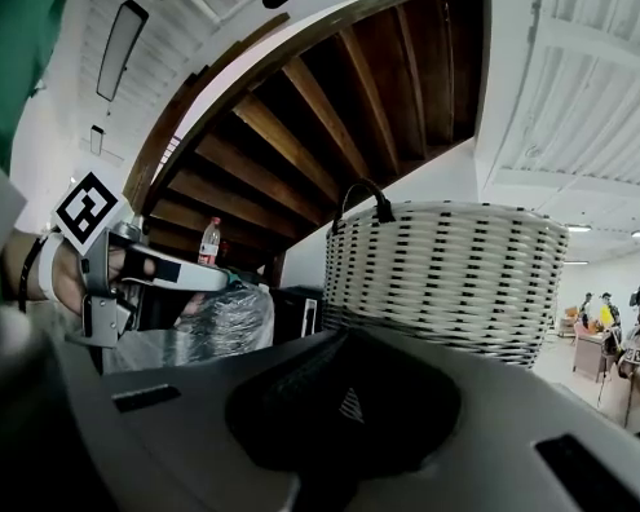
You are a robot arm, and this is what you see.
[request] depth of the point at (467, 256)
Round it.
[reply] 0.16 m
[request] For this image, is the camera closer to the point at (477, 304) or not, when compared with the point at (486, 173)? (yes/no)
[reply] Yes
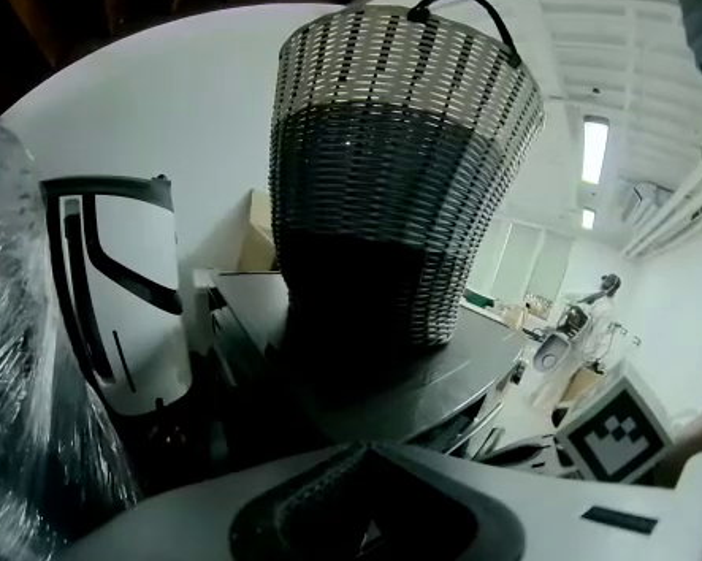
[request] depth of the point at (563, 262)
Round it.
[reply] 3.94 m
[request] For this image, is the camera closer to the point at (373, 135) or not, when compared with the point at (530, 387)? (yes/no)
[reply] Yes
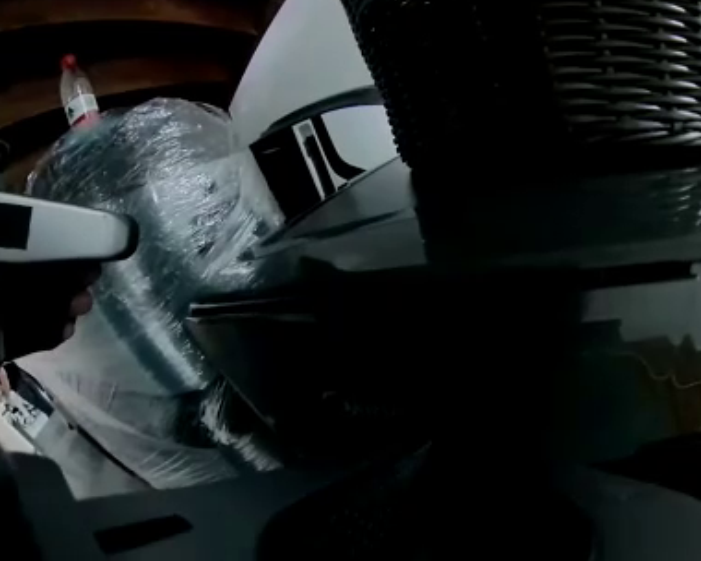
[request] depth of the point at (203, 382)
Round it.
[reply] 0.45 m
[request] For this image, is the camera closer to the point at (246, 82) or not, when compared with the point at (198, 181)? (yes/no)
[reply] No
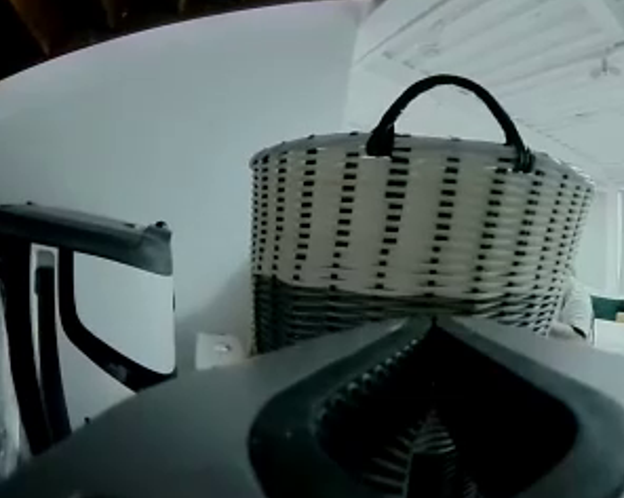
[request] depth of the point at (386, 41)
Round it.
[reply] 1.73 m
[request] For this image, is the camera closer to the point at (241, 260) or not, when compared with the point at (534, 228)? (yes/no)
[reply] No
